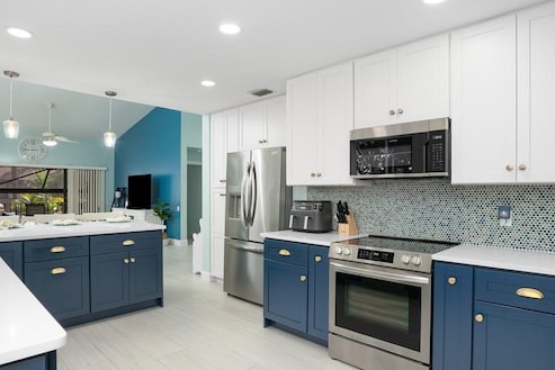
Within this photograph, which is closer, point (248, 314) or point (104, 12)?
point (104, 12)

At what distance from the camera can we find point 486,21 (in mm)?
2357

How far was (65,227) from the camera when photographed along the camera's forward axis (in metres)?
3.54

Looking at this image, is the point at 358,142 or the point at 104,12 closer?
the point at 104,12

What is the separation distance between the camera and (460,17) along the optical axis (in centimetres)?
234

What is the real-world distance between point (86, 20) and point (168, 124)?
6530 mm

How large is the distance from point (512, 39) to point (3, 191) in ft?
37.3

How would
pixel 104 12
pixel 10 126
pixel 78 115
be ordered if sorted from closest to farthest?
pixel 104 12
pixel 10 126
pixel 78 115

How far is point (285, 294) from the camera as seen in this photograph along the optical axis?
10.4ft

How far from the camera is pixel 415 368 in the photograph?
2.28m

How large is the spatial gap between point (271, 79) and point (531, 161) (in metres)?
2.30

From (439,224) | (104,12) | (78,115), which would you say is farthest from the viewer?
(78,115)

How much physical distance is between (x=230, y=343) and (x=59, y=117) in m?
8.31

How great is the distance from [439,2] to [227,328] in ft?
10.0

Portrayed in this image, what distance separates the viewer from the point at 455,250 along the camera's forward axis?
95.4 inches

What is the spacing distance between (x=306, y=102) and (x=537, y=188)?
1.91 m

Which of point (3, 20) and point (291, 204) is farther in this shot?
point (291, 204)

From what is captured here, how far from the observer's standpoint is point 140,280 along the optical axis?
376 centimetres

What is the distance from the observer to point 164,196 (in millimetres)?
8892

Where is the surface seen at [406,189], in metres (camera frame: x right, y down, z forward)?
(1.09, 0.04, 3.06)

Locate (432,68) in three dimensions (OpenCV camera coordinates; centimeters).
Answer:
(109, -82, 257)

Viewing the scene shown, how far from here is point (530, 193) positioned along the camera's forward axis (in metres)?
2.45

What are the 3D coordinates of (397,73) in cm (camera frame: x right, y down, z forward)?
(90, -83, 275)
